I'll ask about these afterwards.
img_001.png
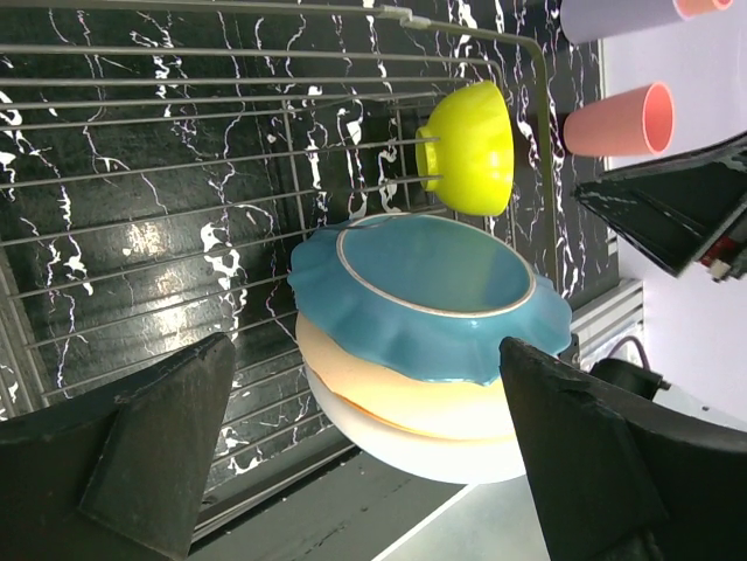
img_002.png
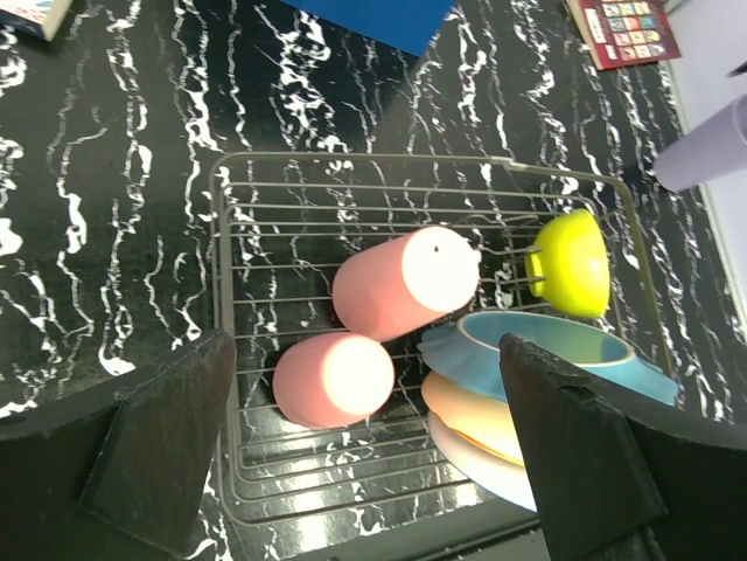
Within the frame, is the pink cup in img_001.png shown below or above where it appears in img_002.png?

Above.

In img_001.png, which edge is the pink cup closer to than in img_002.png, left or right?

Right.

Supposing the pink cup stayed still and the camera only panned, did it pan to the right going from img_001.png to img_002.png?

Yes.

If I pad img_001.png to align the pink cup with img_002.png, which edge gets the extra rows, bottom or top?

Top.

